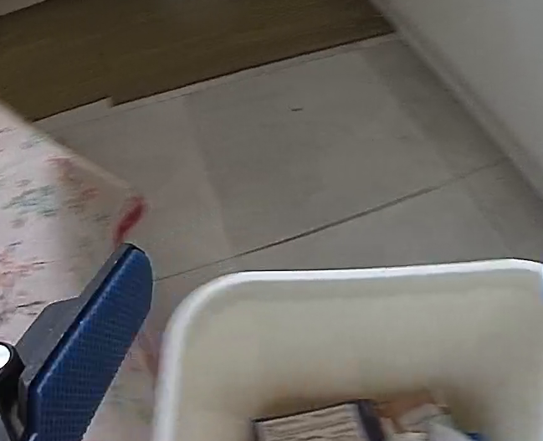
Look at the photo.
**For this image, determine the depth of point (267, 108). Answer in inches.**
28.7 in

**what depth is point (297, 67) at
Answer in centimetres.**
77.7 cm

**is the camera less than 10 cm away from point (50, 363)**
Yes

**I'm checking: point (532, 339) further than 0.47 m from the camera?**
No

